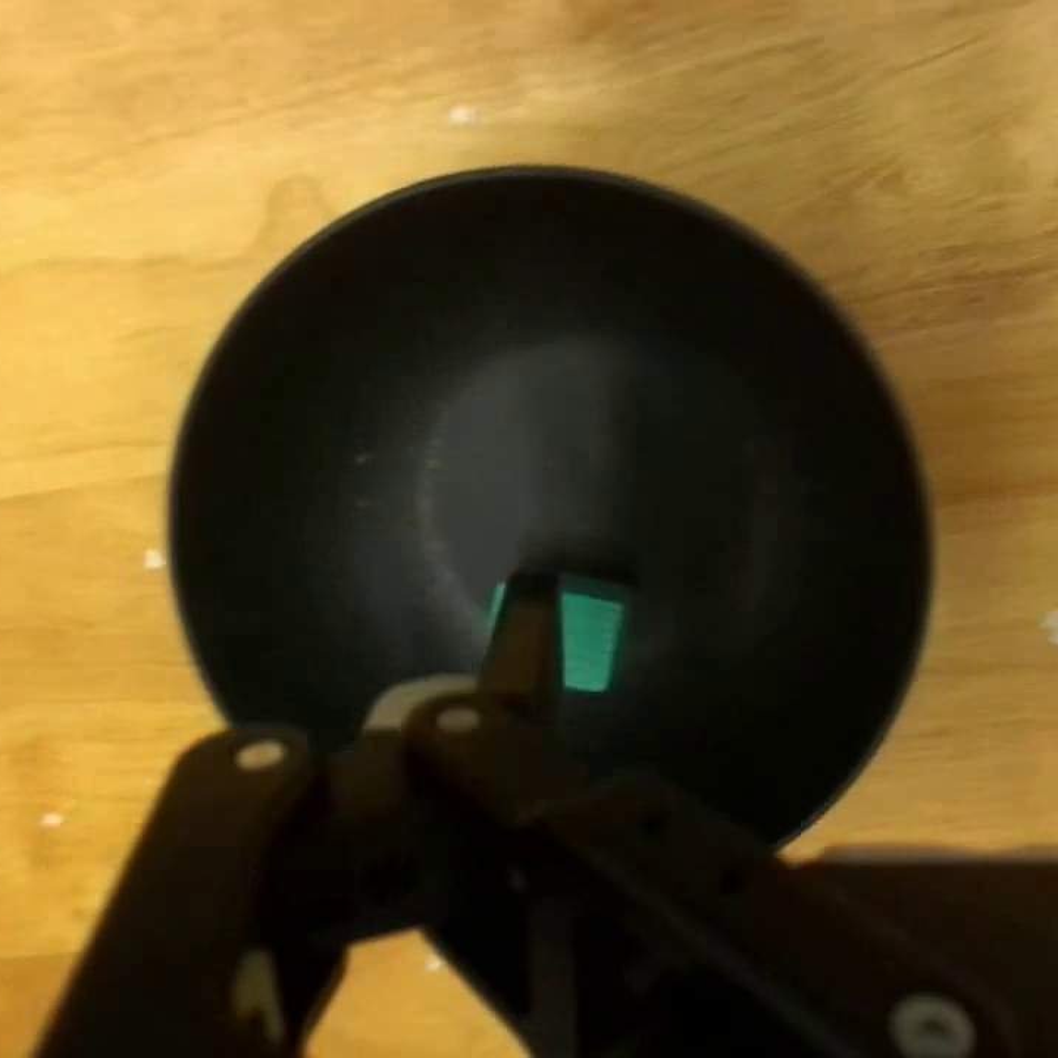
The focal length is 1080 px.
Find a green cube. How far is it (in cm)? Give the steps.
Position in the image: (591, 642)
Edge pixels: (592, 579), (592, 692)
Span in the image = 692 - 579 = 113 px
Actual span: about 3.0 cm
Depth = focal length * actual span / span in the image = 1080 * 3.0 / 113 = 28.7 cm
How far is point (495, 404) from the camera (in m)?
0.290
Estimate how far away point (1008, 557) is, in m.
0.286
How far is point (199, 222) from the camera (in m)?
0.290
